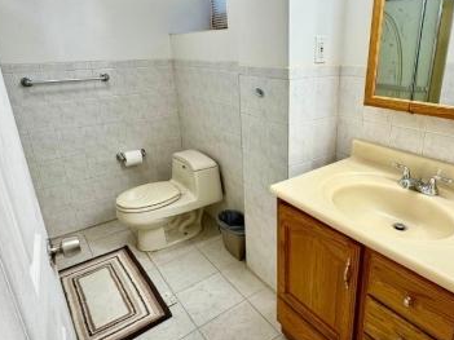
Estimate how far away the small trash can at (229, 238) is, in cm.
218.9
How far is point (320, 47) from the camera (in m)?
1.490
